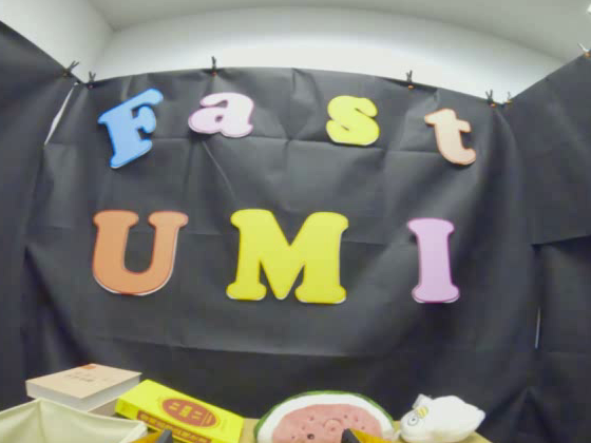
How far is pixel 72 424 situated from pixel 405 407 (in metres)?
0.96

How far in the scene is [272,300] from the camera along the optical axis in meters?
0.99

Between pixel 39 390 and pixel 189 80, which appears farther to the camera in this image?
pixel 189 80

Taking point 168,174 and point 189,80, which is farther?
point 189,80

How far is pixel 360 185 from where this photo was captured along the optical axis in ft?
3.72

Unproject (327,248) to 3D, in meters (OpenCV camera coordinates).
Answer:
(0.100, 0.094, 1.052)

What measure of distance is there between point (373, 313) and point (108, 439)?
83.3 cm

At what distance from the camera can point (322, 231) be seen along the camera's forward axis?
3.510 feet

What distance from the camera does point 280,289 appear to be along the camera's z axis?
3.277 feet

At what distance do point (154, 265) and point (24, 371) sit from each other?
726 millimetres

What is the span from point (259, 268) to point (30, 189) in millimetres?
959

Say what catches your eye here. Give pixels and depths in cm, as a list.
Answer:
- watermelon-slice toy [323, 420]: 58.8 cm
- small white plush [441, 419]: 56.8 cm
- yellow book [179, 416]: 55.3 cm
- tan book [83, 386]: 55.5 cm

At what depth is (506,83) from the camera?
137.1 cm

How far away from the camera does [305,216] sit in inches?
42.60

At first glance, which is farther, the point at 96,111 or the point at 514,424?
the point at 96,111

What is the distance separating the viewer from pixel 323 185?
1.12 m

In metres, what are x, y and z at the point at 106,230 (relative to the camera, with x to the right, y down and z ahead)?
(-0.641, 0.011, 1.036)

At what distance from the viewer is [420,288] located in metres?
1.01
